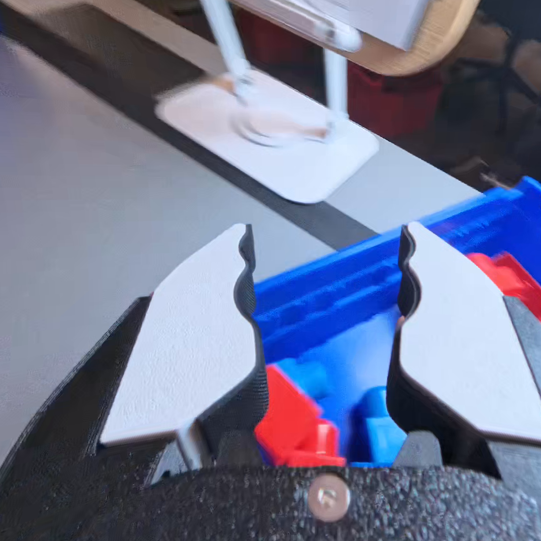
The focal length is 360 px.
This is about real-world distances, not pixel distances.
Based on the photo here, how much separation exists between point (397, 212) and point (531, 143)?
193.5 cm

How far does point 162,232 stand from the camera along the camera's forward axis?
337 mm

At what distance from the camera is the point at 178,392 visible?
74mm

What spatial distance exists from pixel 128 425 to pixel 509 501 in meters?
0.062

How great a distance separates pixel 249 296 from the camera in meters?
0.108

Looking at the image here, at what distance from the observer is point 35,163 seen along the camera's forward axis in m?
0.377

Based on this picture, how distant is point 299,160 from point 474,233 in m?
0.209

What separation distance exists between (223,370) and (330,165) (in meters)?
0.355

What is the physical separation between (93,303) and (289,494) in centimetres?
28.0

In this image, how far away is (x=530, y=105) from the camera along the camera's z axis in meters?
1.867

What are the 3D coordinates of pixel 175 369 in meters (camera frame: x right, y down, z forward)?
(-0.018, 0.019, 0.078)

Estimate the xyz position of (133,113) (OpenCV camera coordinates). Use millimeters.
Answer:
(-149, -183, 428)

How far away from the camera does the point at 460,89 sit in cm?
189.7

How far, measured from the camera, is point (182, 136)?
0.411m

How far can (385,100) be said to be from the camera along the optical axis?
4.539 feet

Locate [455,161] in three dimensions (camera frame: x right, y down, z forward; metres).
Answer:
(0.901, -0.533, 1.553)

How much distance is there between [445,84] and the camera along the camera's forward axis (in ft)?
6.256
